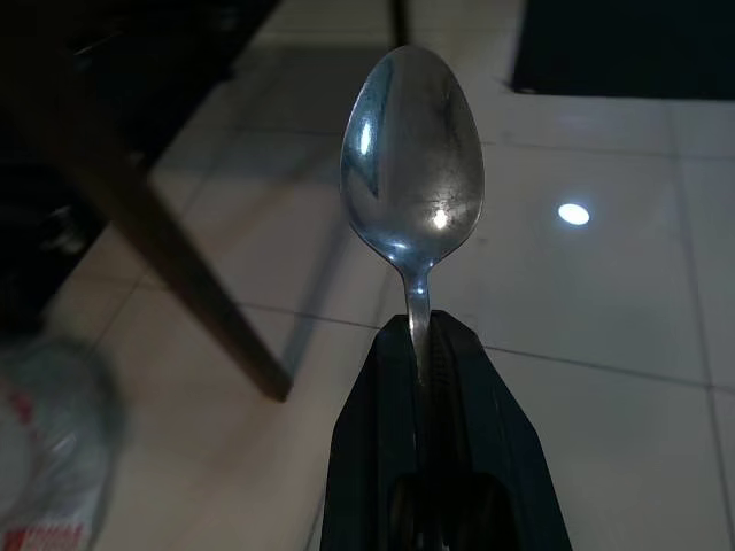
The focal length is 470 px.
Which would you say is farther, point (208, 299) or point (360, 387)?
point (208, 299)

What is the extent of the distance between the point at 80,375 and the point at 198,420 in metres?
0.24

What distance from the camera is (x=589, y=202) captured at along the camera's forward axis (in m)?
0.98

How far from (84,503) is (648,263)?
1043mm

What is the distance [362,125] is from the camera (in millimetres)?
127

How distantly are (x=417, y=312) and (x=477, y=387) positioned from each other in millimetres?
35

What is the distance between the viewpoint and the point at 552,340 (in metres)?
0.81

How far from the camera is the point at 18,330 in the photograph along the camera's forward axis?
2.966 ft

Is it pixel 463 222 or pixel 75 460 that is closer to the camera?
pixel 463 222

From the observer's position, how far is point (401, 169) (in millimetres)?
122

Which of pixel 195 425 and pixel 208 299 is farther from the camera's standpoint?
pixel 195 425

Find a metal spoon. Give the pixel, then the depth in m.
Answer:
(414, 172), 0.122 m

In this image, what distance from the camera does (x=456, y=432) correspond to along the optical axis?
2.85 inches

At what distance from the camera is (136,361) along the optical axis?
883 mm

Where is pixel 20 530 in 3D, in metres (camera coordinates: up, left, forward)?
(-0.362, 0.485, 0.654)

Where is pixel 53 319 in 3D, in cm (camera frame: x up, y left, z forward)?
(-10.2, 65.4, 96.6)

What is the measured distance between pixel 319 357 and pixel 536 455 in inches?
31.05

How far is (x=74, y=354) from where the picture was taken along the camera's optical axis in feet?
2.92
